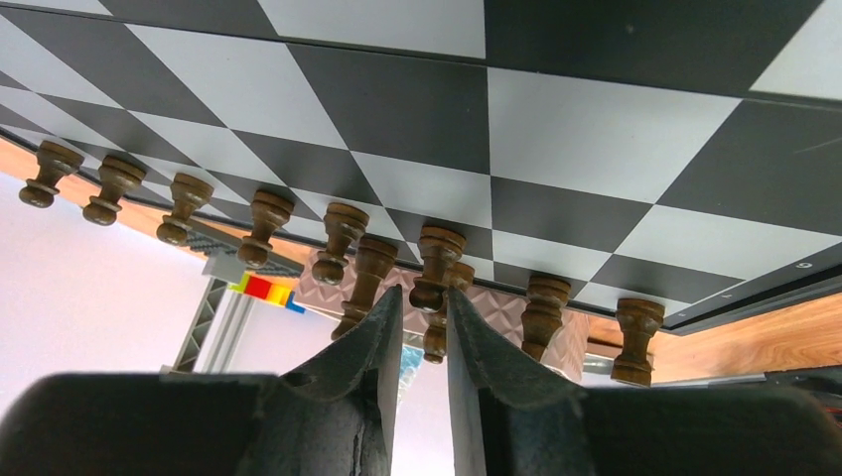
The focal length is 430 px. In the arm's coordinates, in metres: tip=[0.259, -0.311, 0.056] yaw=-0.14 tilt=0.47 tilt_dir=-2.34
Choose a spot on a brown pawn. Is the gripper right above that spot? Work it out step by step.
Brown pawn: at (435, 268)
Spot straight below the gripper: (424, 292)
Offset right in the picture ~ 0.001 m
Offset up in the picture ~ 0.005 m
Picture right, in the arm's axes = (cos(yaw), sin(yaw)) = (cos(-0.14), sin(-0.14)) = (0.990, -0.140)
Picture up, in the arm's axes = (-sin(yaw), cos(yaw)) = (0.140, 0.990)
Move = offset right * picture right + offset up * picture up = 0.001 * (0.990, -0.140) + 0.005 * (0.140, 0.990) = (0.002, 0.005) m
Goal = tip + move = (0.259, -0.311) + (0.002, 0.005) = (0.261, -0.306) m
Length of the move = sqrt(0.002**2 + 0.005**2) = 0.005 m
Lined up (within 0.02 m)? 0.005 < 0.02, so yes
